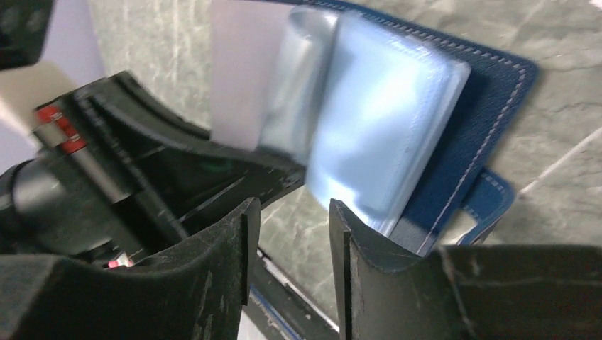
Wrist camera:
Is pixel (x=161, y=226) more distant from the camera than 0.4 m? No.
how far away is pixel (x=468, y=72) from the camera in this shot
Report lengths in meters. 0.105 m.
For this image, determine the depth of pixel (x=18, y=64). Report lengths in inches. 5.4 in.
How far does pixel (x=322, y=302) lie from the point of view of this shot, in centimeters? 24.3 cm.
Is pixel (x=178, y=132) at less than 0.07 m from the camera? No.
